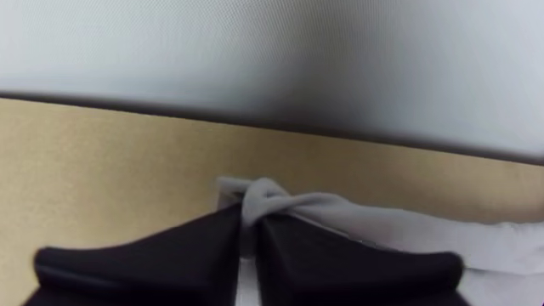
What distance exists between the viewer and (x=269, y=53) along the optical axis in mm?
130

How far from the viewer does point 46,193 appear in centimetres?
10.8

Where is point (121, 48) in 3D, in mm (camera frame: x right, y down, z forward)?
(-68, -47, 114)

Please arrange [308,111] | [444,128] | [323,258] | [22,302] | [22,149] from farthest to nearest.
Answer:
1. [444,128]
2. [308,111]
3. [22,149]
4. [22,302]
5. [323,258]

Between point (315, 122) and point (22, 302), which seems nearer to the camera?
point (22, 302)

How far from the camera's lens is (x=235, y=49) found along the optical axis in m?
0.126

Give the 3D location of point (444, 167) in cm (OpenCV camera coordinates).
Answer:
(13.2, 1.3, 19.8)

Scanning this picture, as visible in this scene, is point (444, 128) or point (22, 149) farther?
point (444, 128)

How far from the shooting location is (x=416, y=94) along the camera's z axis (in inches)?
6.62

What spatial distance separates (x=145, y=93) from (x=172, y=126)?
0.081ft

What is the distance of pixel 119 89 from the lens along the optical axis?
139mm

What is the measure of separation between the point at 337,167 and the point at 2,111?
0.647 feet

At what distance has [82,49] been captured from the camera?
0.360ft

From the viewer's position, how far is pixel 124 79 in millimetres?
133

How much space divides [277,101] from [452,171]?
15.0cm

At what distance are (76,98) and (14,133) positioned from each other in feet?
0.142

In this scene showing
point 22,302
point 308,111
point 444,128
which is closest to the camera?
point 22,302

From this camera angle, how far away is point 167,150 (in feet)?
0.453

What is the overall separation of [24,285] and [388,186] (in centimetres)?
20.5

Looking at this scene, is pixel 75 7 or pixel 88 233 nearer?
pixel 75 7

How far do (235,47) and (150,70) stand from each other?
0.044 meters

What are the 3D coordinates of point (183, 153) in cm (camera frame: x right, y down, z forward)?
(-4.3, 0.0, 14.0)

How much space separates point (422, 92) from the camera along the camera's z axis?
0.547 ft
